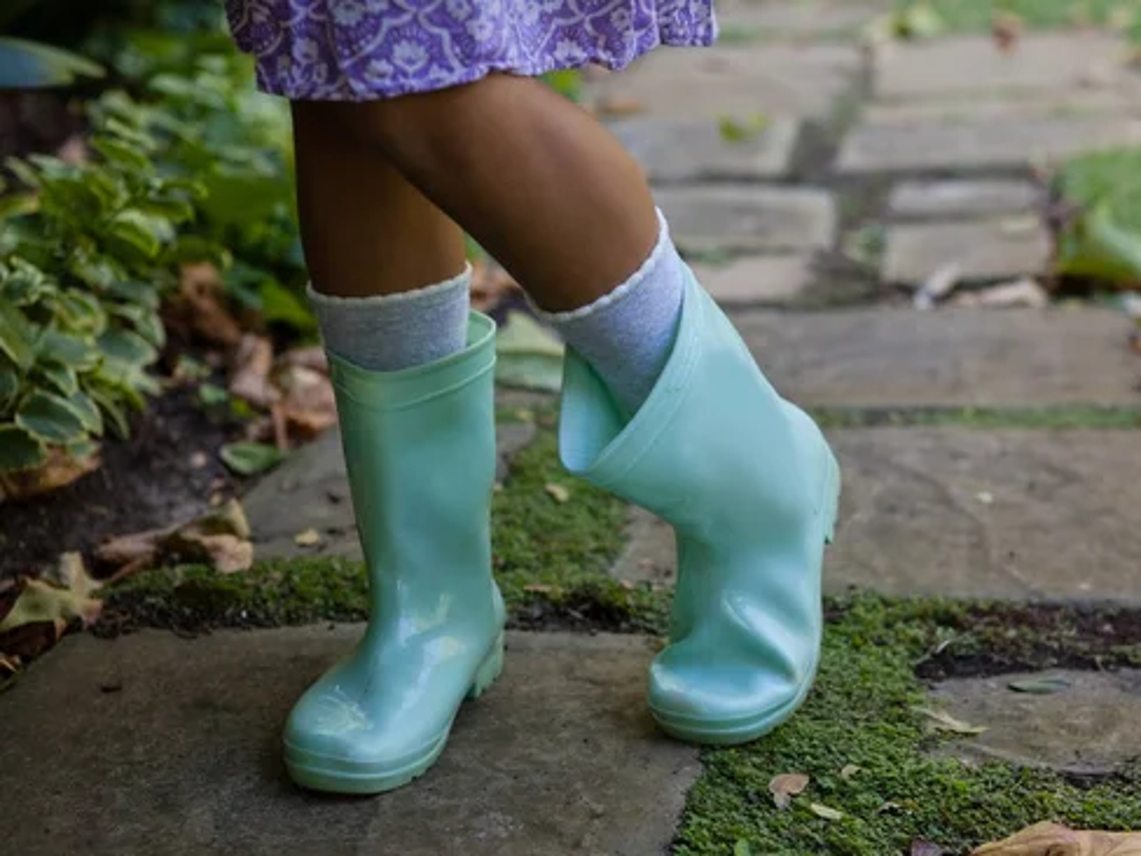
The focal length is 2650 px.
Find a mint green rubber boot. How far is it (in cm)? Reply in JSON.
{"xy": [410, 571], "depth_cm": 135.7}
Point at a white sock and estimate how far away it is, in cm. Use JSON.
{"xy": [632, 326], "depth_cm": 128.5}
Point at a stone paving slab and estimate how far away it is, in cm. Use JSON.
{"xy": [1004, 515], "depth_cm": 165.0}
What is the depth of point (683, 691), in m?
1.341
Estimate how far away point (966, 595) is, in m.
1.535
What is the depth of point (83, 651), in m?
1.472
